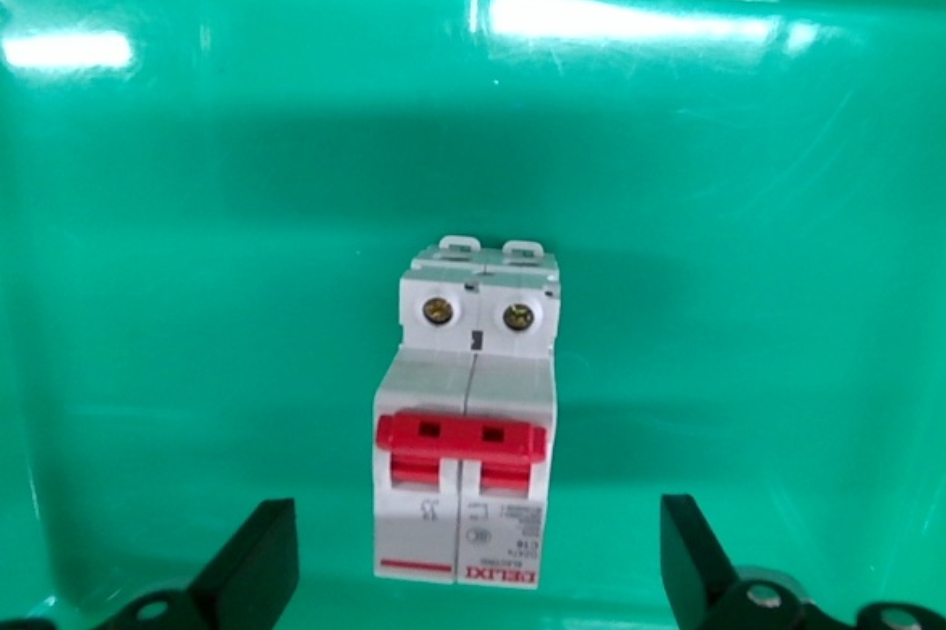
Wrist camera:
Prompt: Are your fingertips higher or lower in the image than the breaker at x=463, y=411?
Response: lower

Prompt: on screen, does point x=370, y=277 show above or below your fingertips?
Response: above

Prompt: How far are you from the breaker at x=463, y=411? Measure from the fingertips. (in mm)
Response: 50mm

